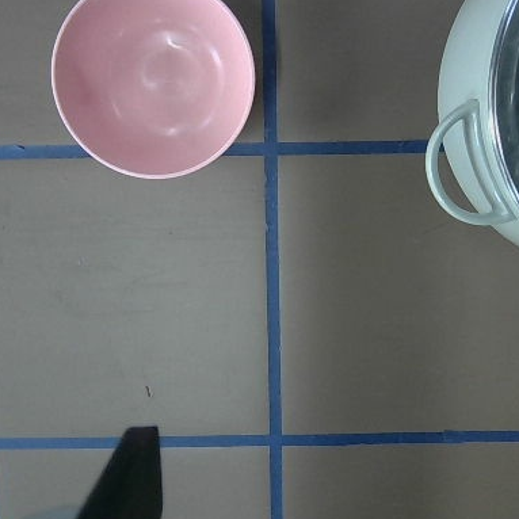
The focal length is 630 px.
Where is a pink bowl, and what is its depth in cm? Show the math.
Location: (152, 57)
Edges: (52, 75), (254, 75)
Size in the image = 254 - 52 = 202 px
Physical size ≈ 13.5 cm
Depth = focal length · physical size / size in the image = 630 · 13.5 / 202 = 42.1 cm
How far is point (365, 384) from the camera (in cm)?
50.7
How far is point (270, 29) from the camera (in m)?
0.46
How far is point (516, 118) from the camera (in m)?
0.35
